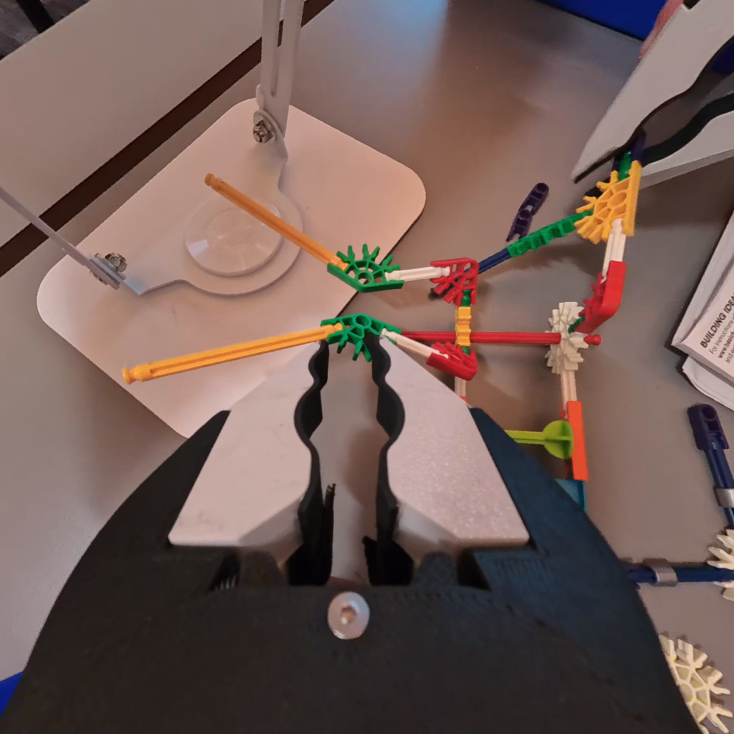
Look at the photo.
[request] Which has the lower depth value, the spot at pixel (393, 347) or the spot at pixel (95, 430)?
[A] the spot at pixel (393, 347)
[B] the spot at pixel (95, 430)
[reply] [A] the spot at pixel (393, 347)
[request] Between the spot at pixel (581, 312) and the spot at pixel (47, 254), which is at greater depth?
[A] the spot at pixel (47, 254)
[B] the spot at pixel (581, 312)
[reply] [A] the spot at pixel (47, 254)
[request] What's the distance from my viewpoint to the spot at pixel (22, 517)?
[A] 82 mm
[B] 40 mm
[C] 340 mm
[D] 167 mm
[reply] [D] 167 mm
[request] From where this photo was taken, how far away is the spot at pixel (230, 729)?
[A] 153 mm
[B] 37 mm
[C] 76 mm
[reply] [B] 37 mm
[request] Does the spot at pixel (664, 319) lie beyond 90 mm of the camera?
[A] Yes
[B] No
[reply] [A] Yes
